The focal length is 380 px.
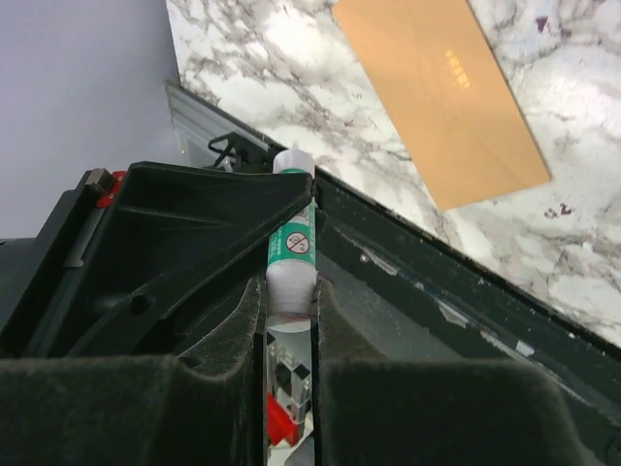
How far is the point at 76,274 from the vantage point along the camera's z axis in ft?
0.456

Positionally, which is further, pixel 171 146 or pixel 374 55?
pixel 171 146

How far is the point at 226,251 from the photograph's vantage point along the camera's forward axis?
0.485 feet

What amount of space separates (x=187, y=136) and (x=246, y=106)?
22.7cm

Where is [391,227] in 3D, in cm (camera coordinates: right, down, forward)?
(9.0, -0.9, 44.2)

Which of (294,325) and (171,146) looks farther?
(171,146)

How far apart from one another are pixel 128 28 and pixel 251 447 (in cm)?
68.8

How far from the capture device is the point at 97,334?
0.125 metres

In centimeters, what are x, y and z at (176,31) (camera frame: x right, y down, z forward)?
(-21.0, -31.2, 57.6)

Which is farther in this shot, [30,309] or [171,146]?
[171,146]

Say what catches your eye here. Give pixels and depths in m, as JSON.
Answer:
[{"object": "glue stick", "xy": [292, 238], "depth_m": 0.159}]

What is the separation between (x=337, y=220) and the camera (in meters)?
0.509

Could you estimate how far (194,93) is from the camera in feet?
2.059

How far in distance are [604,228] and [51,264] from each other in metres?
0.345

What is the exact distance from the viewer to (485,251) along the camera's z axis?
36.6 cm

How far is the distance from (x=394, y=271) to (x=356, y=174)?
0.422 ft

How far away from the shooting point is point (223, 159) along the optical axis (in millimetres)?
603

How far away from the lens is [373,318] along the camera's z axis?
56.0 cm
